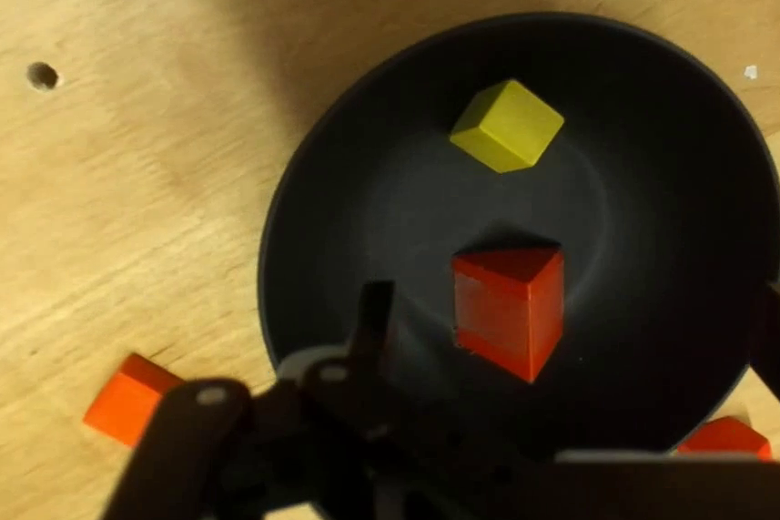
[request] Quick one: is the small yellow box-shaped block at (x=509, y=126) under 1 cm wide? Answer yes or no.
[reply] no
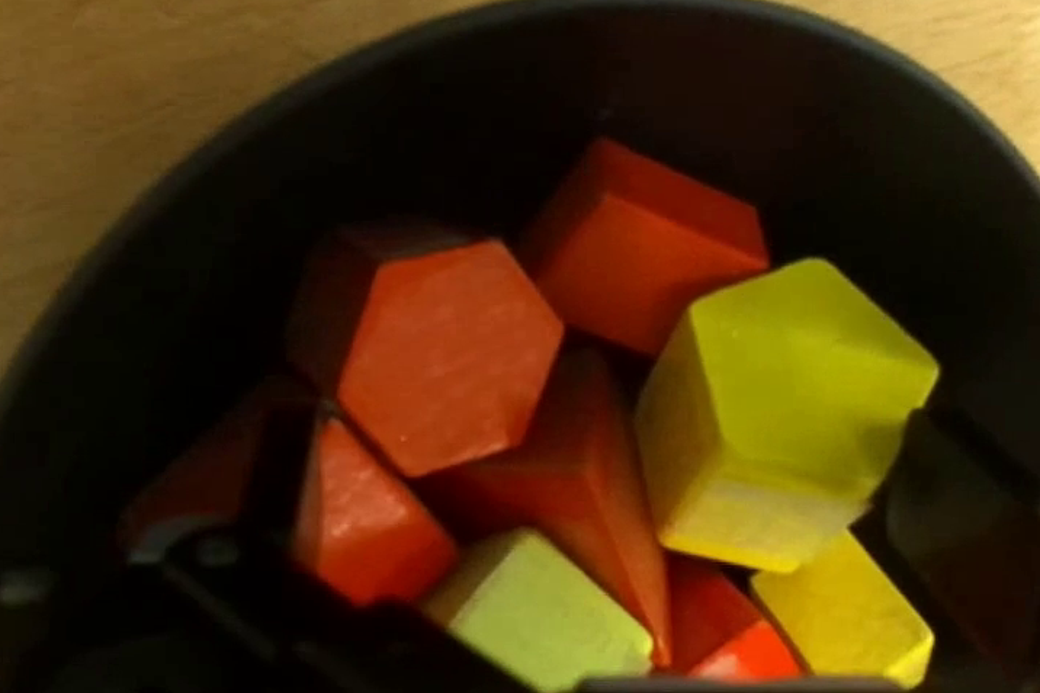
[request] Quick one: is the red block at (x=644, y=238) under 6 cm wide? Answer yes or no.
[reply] yes
